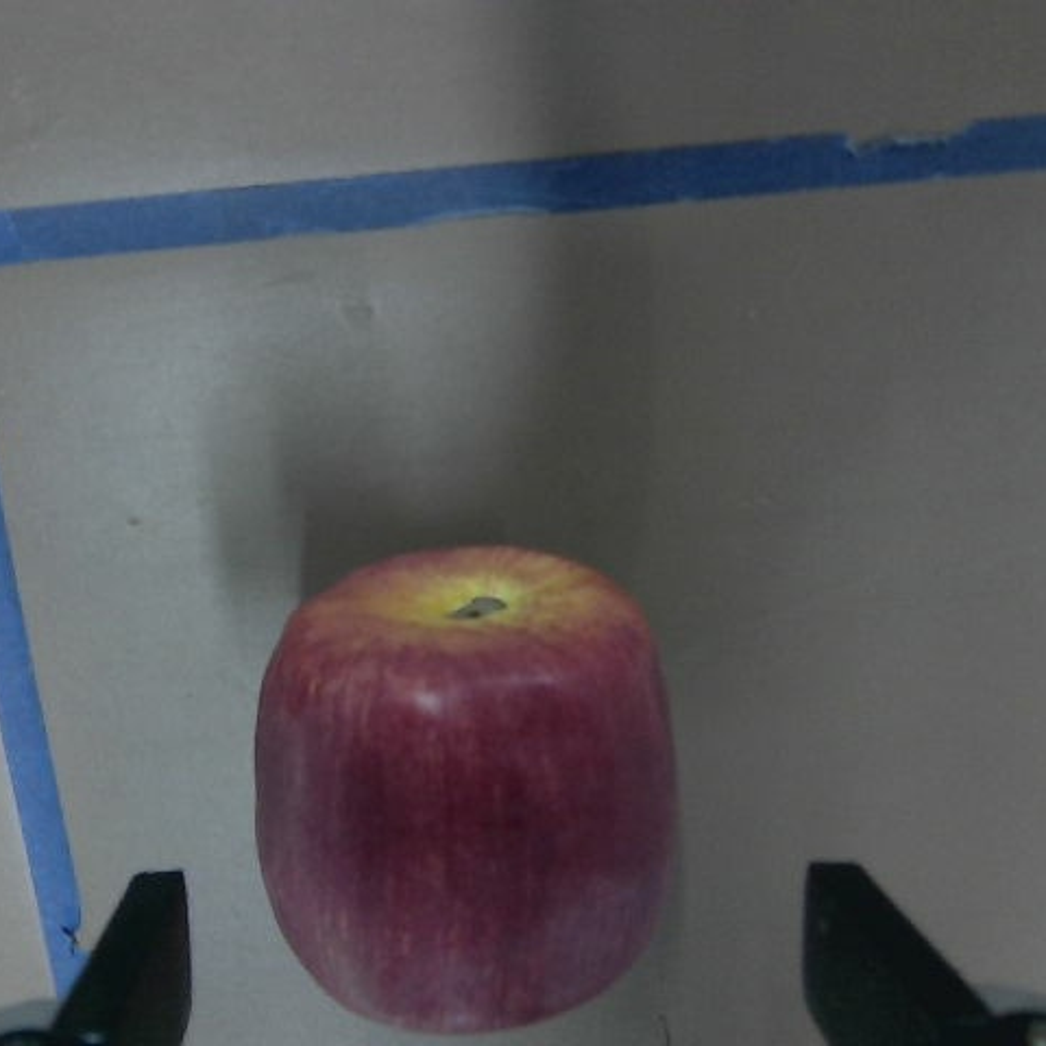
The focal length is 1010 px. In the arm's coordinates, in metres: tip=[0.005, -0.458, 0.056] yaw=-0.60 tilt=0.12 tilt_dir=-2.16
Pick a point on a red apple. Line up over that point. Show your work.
Red apple: at (463, 785)
Spot straight below the gripper: (489, 889)
Error right in the image: about -0.004 m
Error up in the image: about 0.023 m
Image right, in the arm's axes = (cos(yaw), sin(yaw)) = (cos(-0.60), sin(-0.60)) = (0.825, -0.565)
Image up, in the arm's axes = (-sin(yaw), cos(yaw)) = (0.565, 0.825)
Move = error right * image right + error up * image up = -0.004 * (0.825, -0.565) + 0.023 * (0.565, 0.825) = (0.010, 0.021) m
Goal = tip + move = (0.005, -0.458) + (0.010, 0.021) = (0.015, -0.437) m
Length of the move = sqrt(0.010^2 + 0.021^2) = 0.023 m
Already lined up (within 0.02 m)? 0.023 >= 0.02, so no
